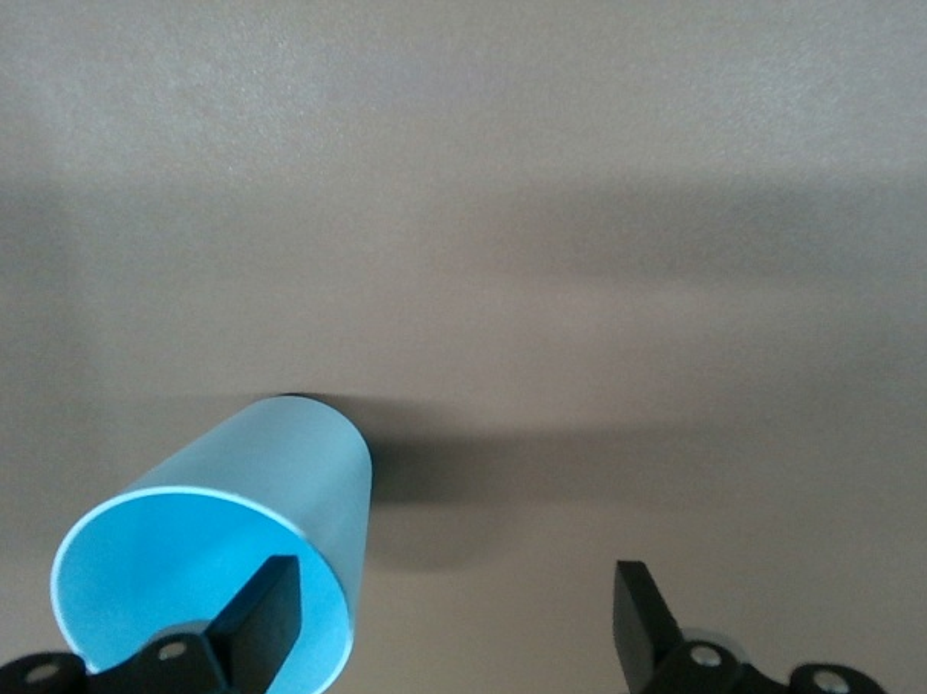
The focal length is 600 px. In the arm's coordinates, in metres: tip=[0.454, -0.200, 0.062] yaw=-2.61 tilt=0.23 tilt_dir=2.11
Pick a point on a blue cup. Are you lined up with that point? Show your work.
Blue cup: at (230, 567)
Spot straight below the gripper: (467, 474)
Gap right in the picture ≈ -0.083 m
Gap up in the picture ≈ -0.017 m
Picture right, in the arm's axes = (cos(yaw), sin(yaw)) = (cos(-2.61), sin(-2.61)) = (-0.862, -0.507)
Picture up, in the arm's axes = (-sin(yaw), cos(yaw)) = (0.507, -0.862)
Move = gap right × picture right + gap up × picture up = -0.083 × (-0.862, -0.507) + (-0.017) × (0.507, -0.862) = (0.063, 0.057) m
Target = tip + move = (0.454, -0.200) + (0.063, 0.057) = (0.517, -0.143) m
Distance to move = √(0.063² + 0.057²) = 0.085 m
Lined up (within 0.02 m)? 0.085 ≥ 0.02, so no
